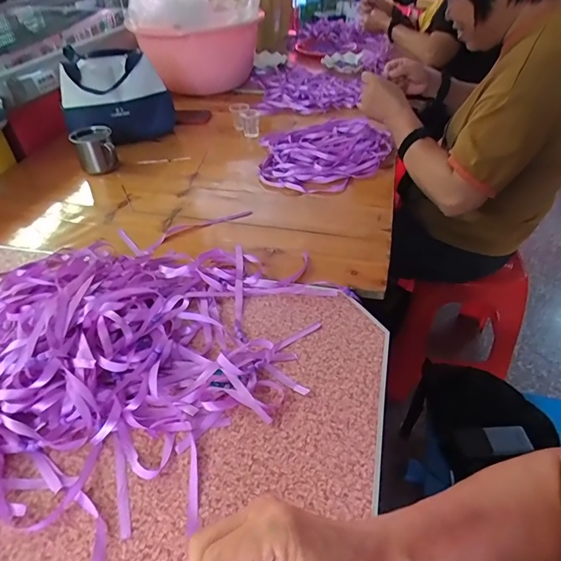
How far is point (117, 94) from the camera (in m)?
0.962
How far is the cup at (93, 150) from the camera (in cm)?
92.0
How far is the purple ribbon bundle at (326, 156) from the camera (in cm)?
96.4
